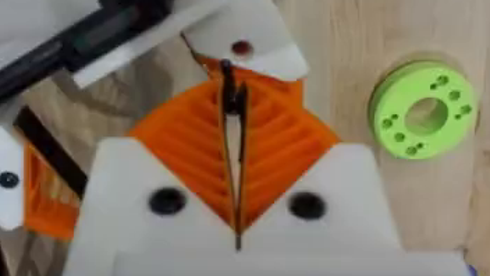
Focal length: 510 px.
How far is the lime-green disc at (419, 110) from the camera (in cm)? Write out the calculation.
Real size ≈ 8.7 cm
Edges: (375, 133), (470, 85)
Size in pixels = √((470 − 375)² + (133 − 85)²) = 106 px
Distance = focal length × real size ÷ size in pixels = 510 × 8.7 ÷ 106 = 41.9 cm
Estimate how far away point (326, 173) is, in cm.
15.1
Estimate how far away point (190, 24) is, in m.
0.20
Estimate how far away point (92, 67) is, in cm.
20.6
